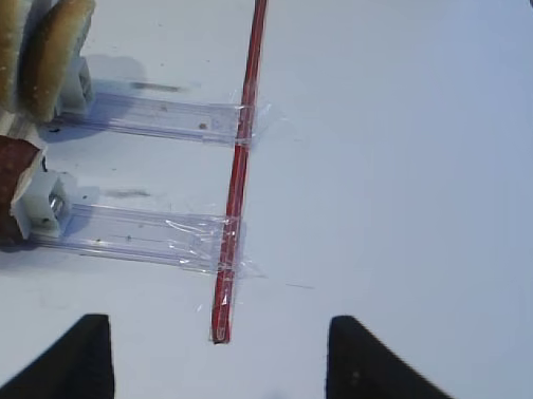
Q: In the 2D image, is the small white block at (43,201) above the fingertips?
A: Yes
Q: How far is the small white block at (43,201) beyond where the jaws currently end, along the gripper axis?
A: Approx. 0.181 metres
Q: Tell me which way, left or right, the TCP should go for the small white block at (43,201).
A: Left
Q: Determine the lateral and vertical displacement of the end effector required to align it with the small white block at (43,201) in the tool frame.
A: 0.100 metres left; 0.029 metres down
